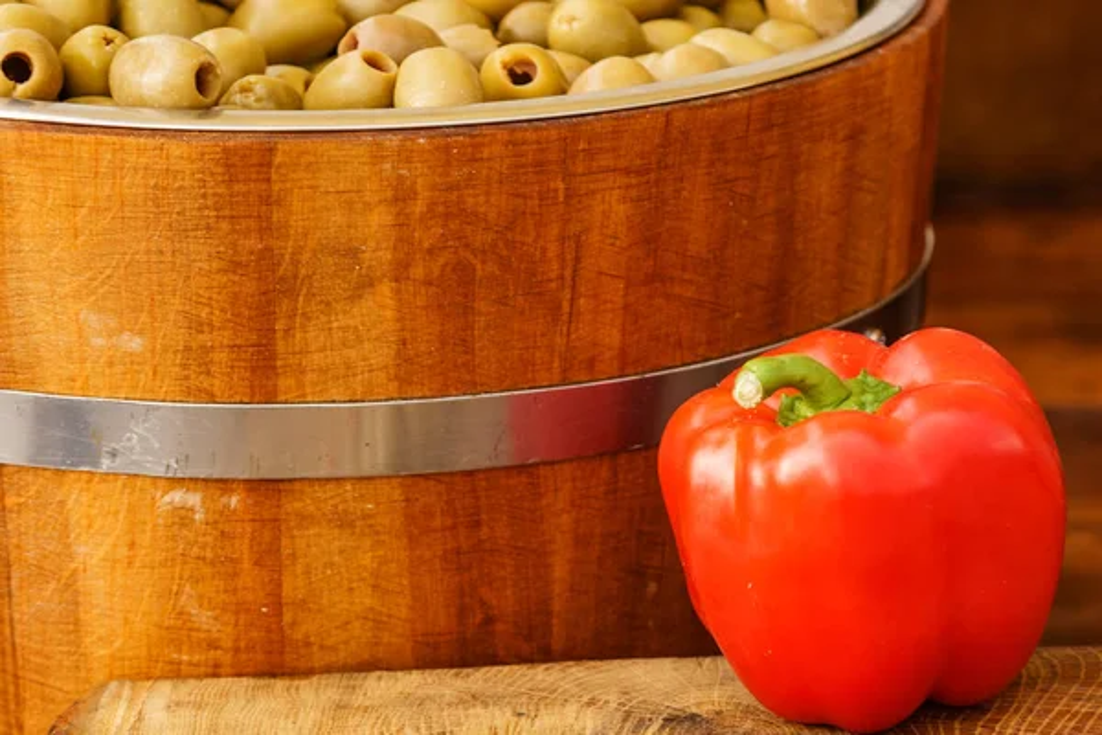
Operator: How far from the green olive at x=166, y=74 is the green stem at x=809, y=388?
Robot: 168 mm
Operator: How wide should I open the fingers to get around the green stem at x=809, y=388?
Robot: 13 mm
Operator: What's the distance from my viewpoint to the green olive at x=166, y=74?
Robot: 634 mm
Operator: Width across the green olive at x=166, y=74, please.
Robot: 17 mm
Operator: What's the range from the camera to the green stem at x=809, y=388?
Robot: 585 mm
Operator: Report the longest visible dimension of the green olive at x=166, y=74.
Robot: 26 mm
